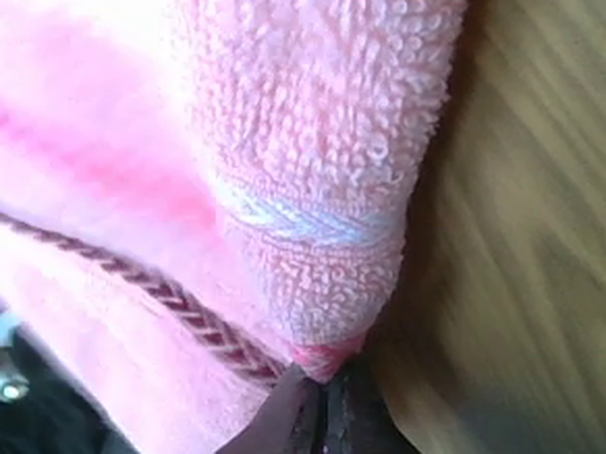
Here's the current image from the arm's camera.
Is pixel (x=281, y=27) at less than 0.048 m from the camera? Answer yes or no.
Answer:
no
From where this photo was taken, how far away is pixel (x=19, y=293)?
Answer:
Estimated at 0.216 m.
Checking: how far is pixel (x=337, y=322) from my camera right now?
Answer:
Depth: 0.122 m.
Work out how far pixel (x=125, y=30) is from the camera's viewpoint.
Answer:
Pixel (x=125, y=30) sits about 0.139 m away.
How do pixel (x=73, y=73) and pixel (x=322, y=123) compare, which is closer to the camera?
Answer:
Pixel (x=322, y=123).
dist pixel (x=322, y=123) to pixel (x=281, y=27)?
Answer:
They're about 0.012 m apart.
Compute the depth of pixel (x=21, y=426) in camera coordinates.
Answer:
Depth: 1.099 m.
